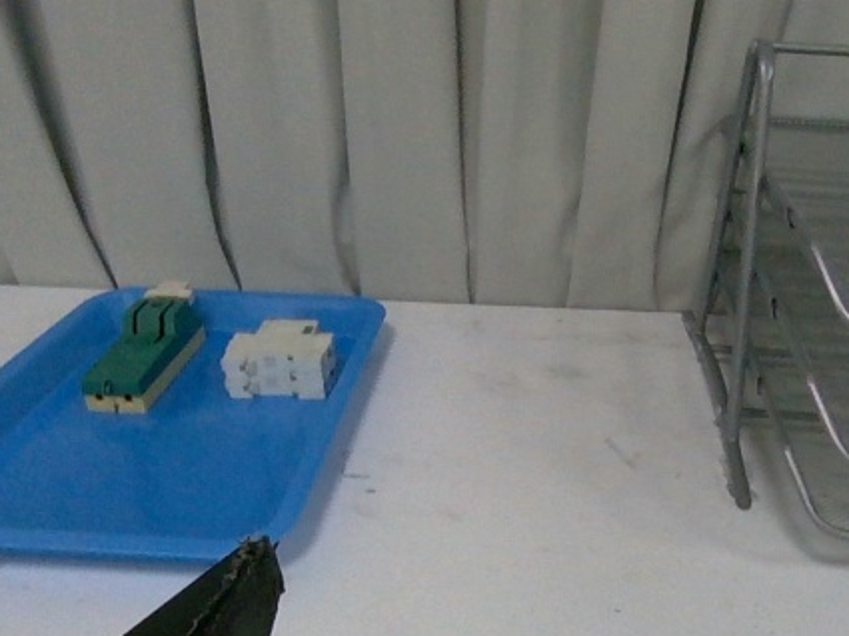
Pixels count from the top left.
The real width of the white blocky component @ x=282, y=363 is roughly 3.2 inches.
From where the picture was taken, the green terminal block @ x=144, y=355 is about 23.5 inches away.
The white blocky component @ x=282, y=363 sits 22.9 inches from the camera.
